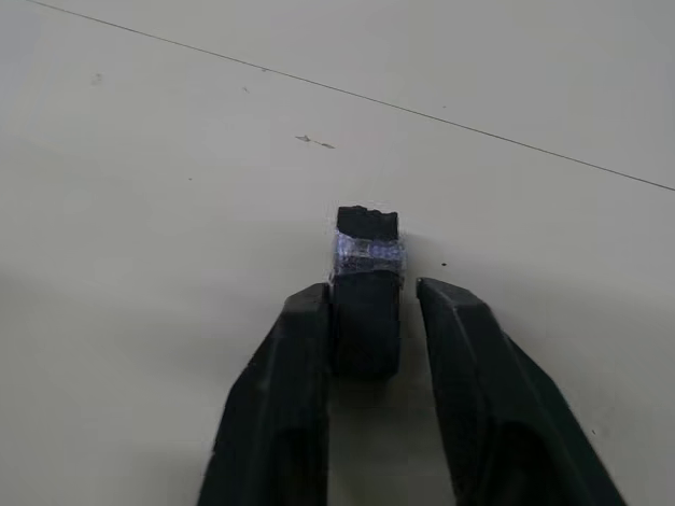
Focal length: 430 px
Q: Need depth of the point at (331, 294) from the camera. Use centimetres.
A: Around 9.7cm.
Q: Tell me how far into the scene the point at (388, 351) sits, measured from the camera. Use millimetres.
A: I'd say 90mm.
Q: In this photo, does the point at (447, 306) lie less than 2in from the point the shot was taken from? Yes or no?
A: No.
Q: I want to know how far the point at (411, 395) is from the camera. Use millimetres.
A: That's 100mm.
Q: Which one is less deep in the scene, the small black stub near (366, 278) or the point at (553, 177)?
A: It looks like the small black stub near (366, 278) is nearer.
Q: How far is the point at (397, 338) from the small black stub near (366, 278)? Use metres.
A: Approximately 0.015m.
